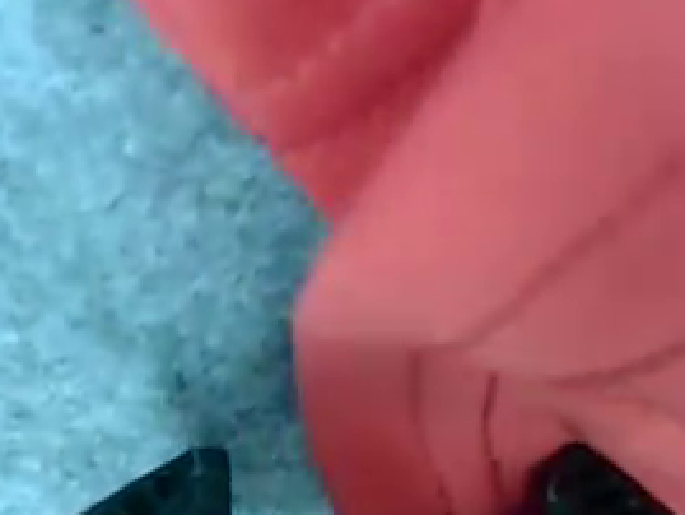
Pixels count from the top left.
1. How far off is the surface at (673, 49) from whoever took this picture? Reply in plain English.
It's roughly 9 cm from the lens.
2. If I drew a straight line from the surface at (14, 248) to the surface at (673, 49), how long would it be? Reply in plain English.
That's roughly 6 cm.
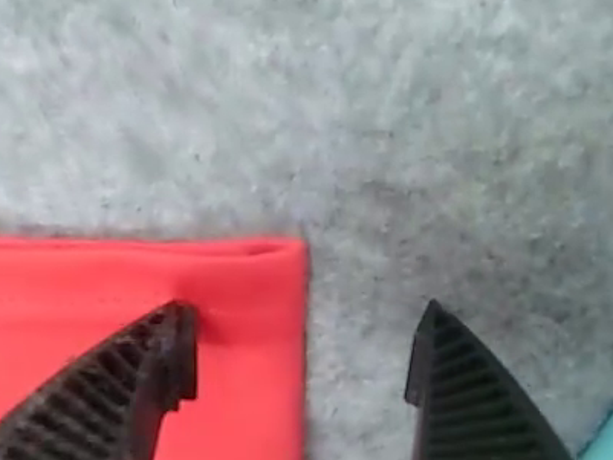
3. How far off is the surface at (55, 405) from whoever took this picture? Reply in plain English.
It's roughly 10 cm from the lens.
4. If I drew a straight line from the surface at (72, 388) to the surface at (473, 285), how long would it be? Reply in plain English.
That's roughly 7 cm.
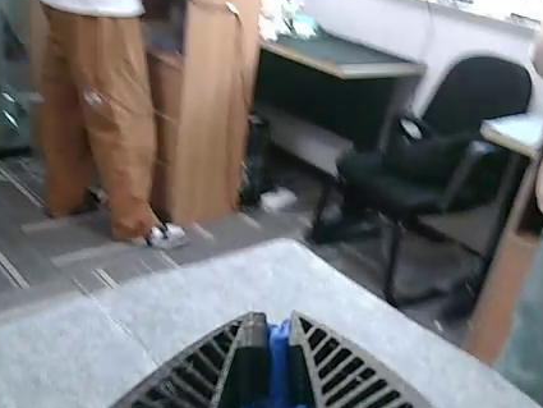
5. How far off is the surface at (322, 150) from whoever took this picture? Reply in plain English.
It's roughly 274 cm from the lens.
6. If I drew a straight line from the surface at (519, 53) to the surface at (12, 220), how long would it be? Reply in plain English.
That's roughly 194 cm.
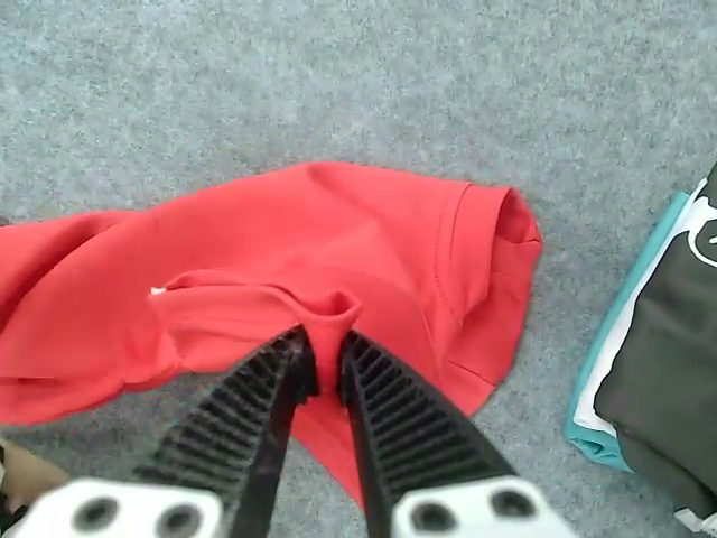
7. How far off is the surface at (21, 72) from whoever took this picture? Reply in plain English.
It's roughly 29 cm from the lens.
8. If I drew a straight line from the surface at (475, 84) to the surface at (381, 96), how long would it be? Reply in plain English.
That's roughly 5 cm.
